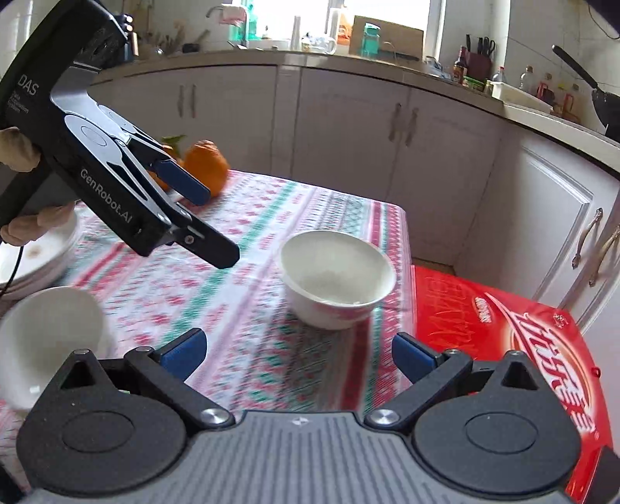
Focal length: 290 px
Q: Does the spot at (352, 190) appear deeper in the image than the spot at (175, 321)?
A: Yes
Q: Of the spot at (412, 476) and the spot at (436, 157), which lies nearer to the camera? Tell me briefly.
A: the spot at (412, 476)
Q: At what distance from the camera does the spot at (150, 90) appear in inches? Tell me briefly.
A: 37.6 in, roughly.
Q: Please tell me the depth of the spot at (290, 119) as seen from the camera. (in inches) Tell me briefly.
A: Depth: 38.2 in.
